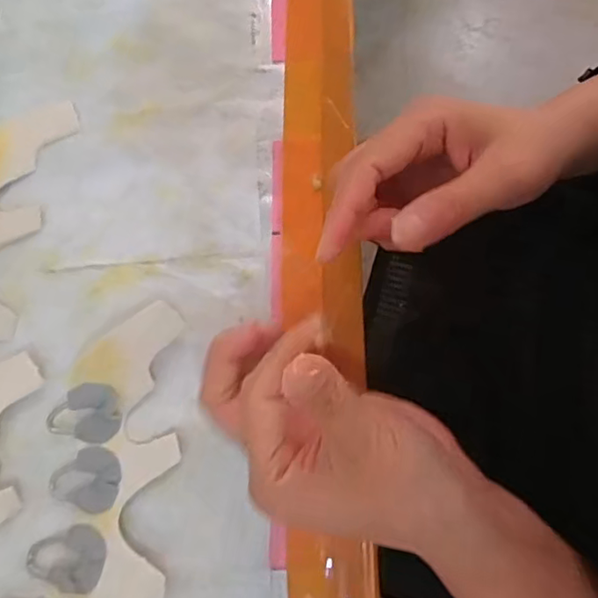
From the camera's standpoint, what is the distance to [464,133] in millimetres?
226

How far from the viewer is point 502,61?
103.4cm

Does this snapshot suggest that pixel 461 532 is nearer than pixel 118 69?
Yes

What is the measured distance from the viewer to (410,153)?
22.5 cm

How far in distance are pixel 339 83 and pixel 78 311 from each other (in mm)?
199

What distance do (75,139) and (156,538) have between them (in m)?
0.225

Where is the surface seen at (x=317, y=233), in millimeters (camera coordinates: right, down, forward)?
(12, -41, 317)

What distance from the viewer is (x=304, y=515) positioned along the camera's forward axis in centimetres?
24.2

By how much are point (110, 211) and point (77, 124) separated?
0.061 metres

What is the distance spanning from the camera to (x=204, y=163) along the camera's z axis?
0.327 meters

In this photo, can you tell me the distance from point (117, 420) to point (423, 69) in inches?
38.61

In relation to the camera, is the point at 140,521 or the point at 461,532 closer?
the point at 461,532

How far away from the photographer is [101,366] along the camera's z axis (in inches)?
12.47

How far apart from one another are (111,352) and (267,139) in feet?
0.474

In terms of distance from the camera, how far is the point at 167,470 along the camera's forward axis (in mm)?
320

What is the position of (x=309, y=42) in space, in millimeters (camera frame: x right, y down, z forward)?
(6, -161, 317)

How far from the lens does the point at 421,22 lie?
1.055 metres

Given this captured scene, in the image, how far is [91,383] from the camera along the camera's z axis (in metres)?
0.319

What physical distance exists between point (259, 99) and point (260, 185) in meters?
0.055

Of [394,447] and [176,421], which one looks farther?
[176,421]

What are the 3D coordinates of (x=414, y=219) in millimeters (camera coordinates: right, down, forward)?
(49, -34, 222)
